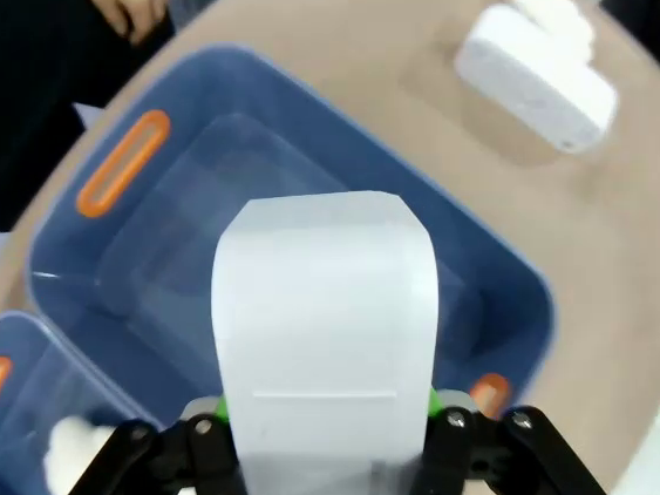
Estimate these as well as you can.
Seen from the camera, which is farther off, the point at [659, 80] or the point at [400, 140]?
The point at [659, 80].
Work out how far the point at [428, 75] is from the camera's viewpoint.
~13.5 inches.
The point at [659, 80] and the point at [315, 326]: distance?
~21.8 inches.
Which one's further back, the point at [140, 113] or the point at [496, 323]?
The point at [496, 323].
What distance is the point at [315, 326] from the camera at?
~3.7 inches.
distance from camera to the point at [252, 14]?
~13.3 inches.
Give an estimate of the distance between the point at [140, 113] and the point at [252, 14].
~6.7 inches.
